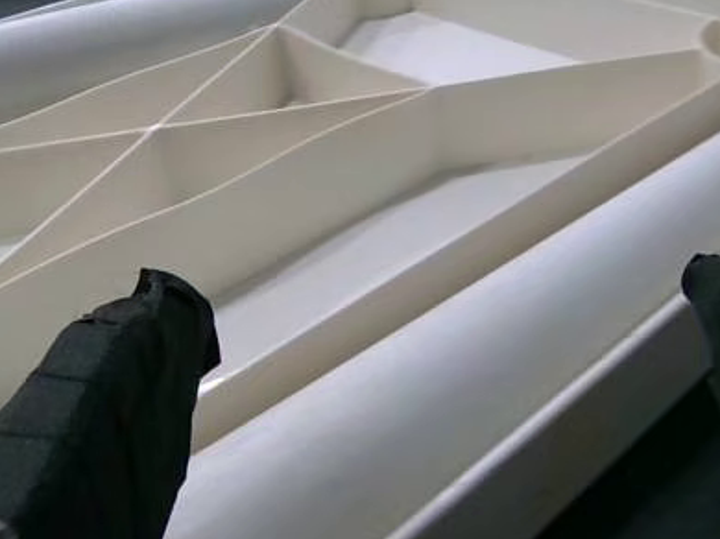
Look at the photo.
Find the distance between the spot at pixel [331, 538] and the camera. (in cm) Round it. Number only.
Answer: 12
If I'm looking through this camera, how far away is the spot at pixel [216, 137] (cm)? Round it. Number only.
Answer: 24
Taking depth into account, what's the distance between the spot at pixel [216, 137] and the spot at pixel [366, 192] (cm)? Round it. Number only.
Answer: 5
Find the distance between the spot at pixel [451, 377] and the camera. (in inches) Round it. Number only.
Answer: 5
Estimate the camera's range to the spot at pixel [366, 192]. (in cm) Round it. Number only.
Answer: 24
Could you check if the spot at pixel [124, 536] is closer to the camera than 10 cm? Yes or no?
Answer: Yes
